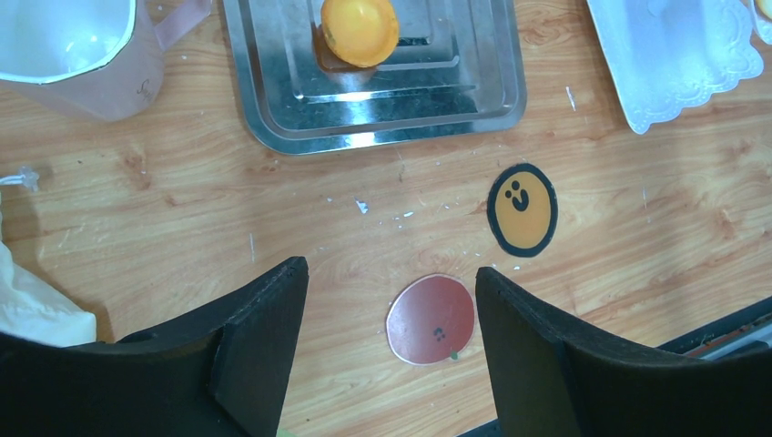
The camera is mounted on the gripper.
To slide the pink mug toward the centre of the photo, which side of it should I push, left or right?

left

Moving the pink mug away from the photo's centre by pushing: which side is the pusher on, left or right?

right

